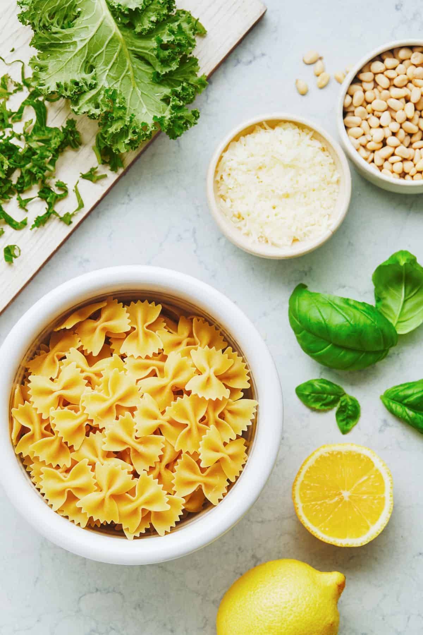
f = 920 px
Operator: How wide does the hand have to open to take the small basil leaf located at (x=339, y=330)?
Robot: 40 mm
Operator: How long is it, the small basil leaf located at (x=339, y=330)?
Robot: 62 mm
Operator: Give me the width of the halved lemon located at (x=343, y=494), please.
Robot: 60 mm
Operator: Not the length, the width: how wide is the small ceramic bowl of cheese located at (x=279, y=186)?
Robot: 84 mm
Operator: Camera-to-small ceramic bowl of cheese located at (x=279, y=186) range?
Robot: 537 mm
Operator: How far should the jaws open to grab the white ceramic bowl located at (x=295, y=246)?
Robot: 83 mm
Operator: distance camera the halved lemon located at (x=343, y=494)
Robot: 529 mm
